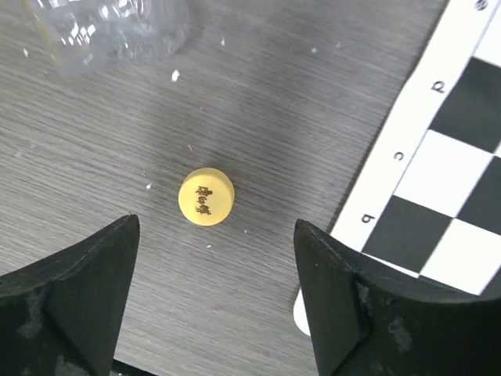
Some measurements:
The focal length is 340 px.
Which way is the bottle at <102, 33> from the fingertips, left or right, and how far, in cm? 3.9 centimetres left
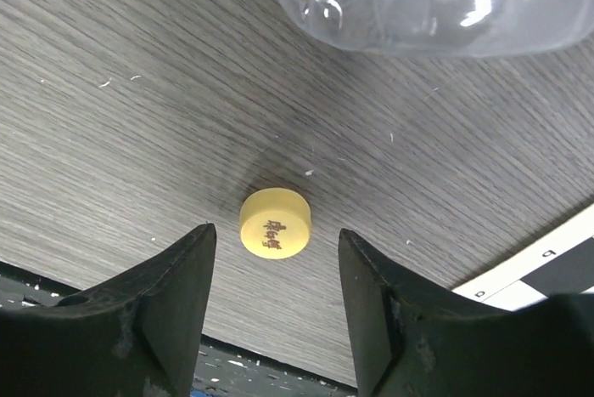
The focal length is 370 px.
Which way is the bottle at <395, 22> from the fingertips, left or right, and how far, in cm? 3.7 centimetres right
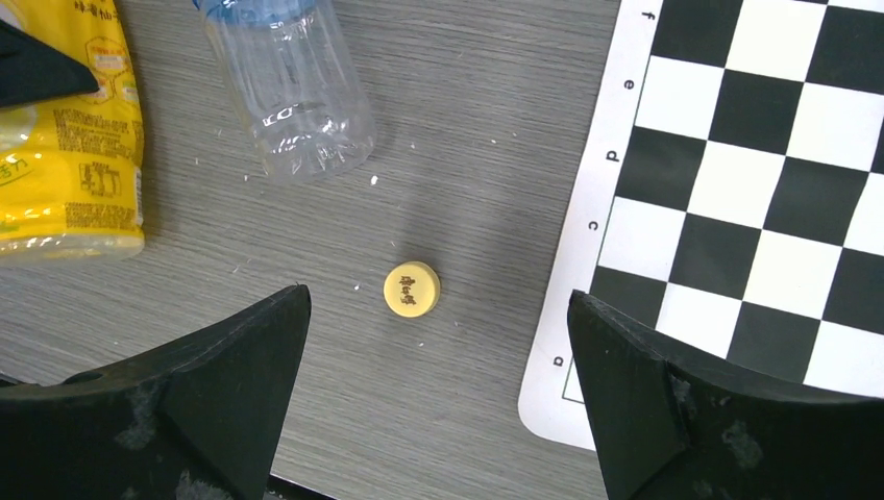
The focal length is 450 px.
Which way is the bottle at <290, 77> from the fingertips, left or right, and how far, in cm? 6.6 centimetres left
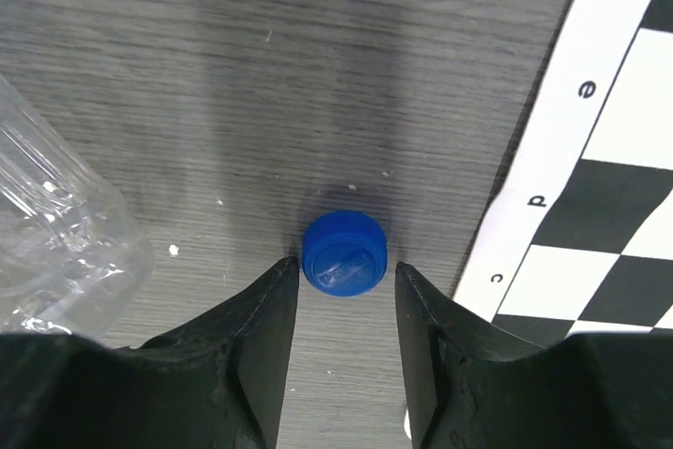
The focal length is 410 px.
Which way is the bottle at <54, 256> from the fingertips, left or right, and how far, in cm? 10.8 centimetres left
